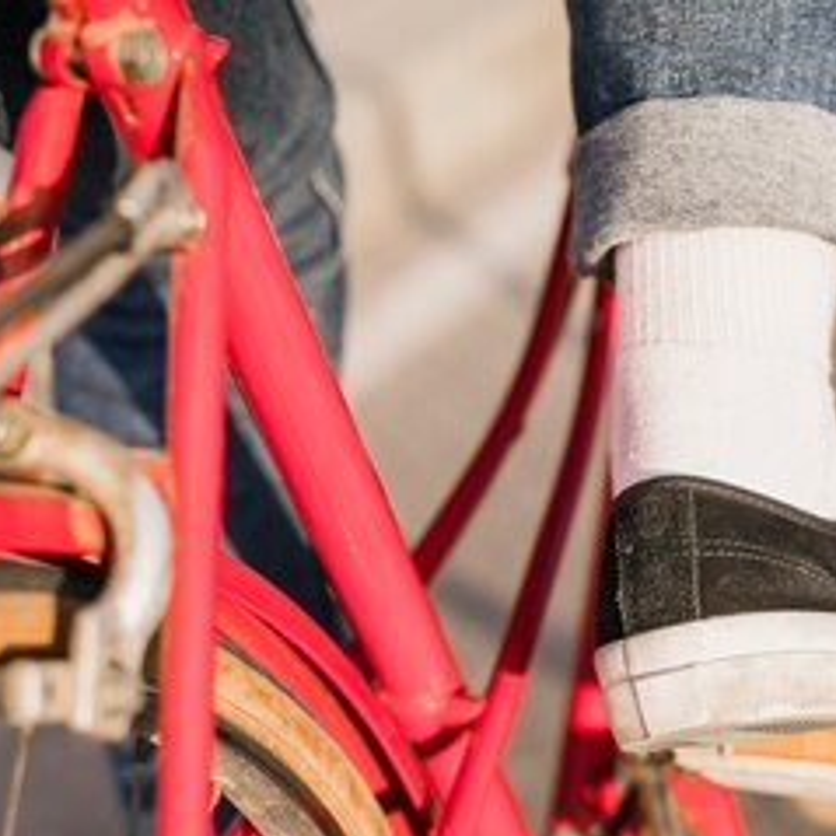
(1) Guess how far the rolled jeans cuff @ (x=743, y=180) is from the lens. Roughly is fine.
Solution: around 119 cm
(2) So how far is the rolled jeans cuff @ (x=743, y=180) from the white sock @ (x=729, y=365)? Roughly is fine.
Solution: around 8 cm
(3) I'd like to know the distance between the surface at (x=362, y=529) and the black sneaker @ (x=788, y=624). Roughly is fine.
Solution: around 19 cm
